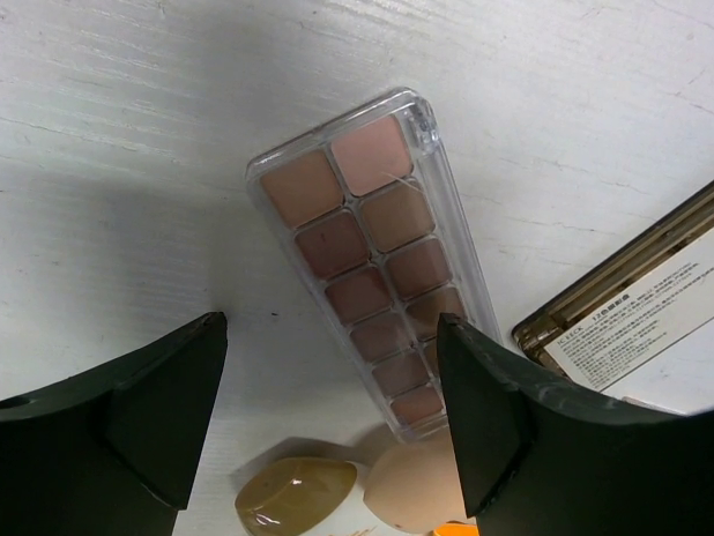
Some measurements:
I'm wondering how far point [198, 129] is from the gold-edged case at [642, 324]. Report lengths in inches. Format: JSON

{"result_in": 6.7}

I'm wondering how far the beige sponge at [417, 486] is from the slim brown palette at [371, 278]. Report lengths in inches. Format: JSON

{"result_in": 3.3}

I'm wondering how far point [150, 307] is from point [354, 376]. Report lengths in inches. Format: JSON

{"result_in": 3.1}

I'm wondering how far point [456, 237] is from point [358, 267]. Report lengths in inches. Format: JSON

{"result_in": 1.3}

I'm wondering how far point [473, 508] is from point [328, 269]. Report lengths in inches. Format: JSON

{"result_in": 3.0}

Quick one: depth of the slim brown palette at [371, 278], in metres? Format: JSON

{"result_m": 0.149}

